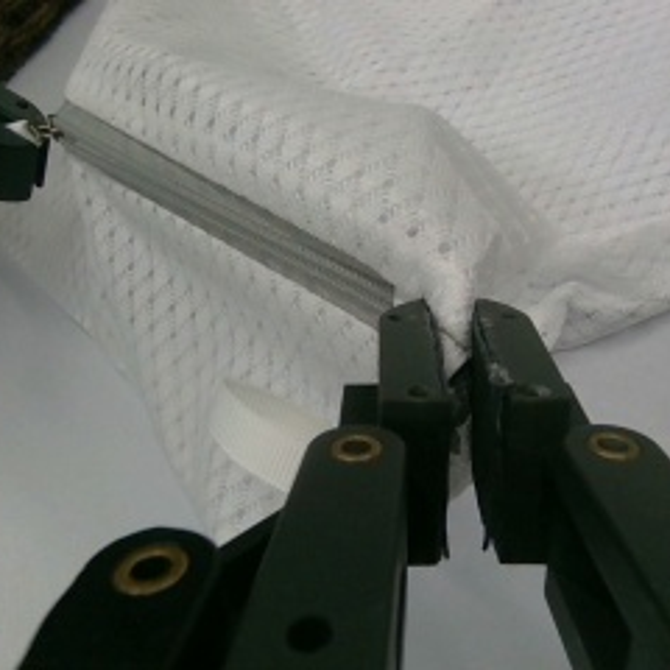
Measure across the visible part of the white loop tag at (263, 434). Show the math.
True size ~ 1.9 cm
Endpoints: (249, 469), (278, 399)
Apparent size = sqrt((278 - 249)**2 + (469 - 399)**2) = 76 px
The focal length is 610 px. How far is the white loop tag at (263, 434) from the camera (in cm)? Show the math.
Depth = focal length * true size / apparent size = 610 * 1.9 / 76 = 15.2 cm
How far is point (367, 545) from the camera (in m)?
0.056
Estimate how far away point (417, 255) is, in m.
0.120
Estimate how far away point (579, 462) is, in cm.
6.9
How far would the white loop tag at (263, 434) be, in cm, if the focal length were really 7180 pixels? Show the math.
Depth = focal length * true size / apparent size = 7180 * 1.9 / 76 = 179.5 cm
